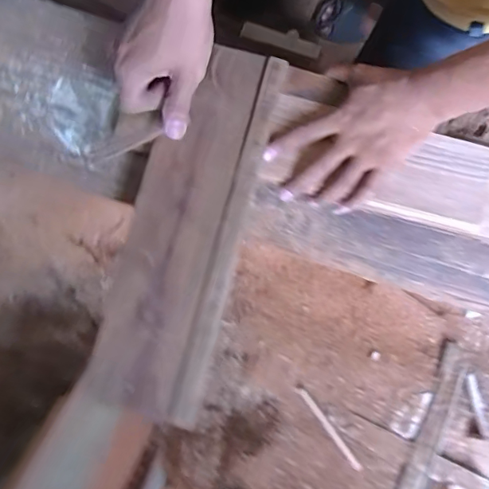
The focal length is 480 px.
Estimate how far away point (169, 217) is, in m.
0.505
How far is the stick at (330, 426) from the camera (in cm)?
94.1
